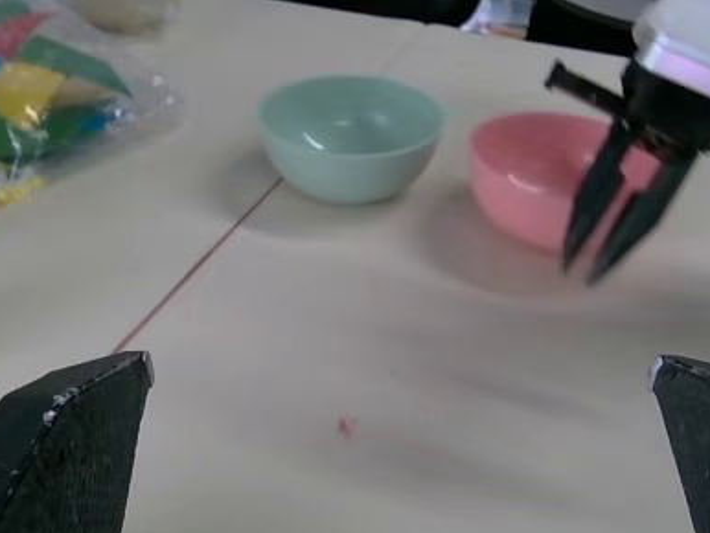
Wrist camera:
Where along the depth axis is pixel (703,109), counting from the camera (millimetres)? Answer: approximately 309 mm
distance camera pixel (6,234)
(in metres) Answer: approximately 0.439 m
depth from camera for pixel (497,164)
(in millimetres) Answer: approximately 498 mm
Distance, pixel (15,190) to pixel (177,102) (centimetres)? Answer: approximately 15.2 cm
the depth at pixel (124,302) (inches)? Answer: approximately 15.5 in
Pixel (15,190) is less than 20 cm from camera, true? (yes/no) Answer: no
